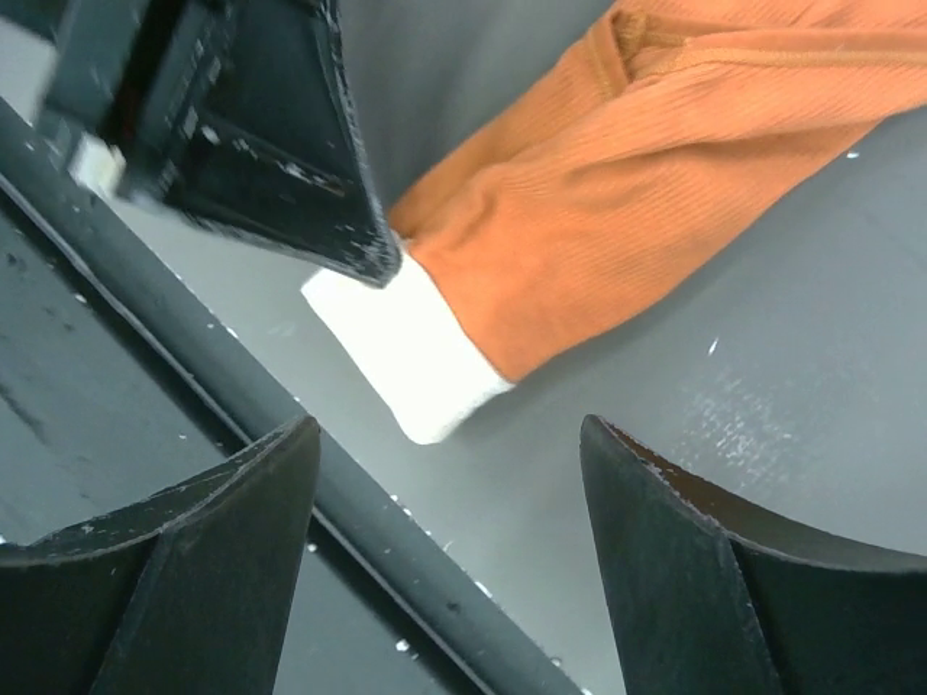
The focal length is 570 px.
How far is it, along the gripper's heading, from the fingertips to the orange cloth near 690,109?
The orange cloth near 690,109 is 3 in ahead.
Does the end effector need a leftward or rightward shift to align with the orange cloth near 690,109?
I'm going with right.
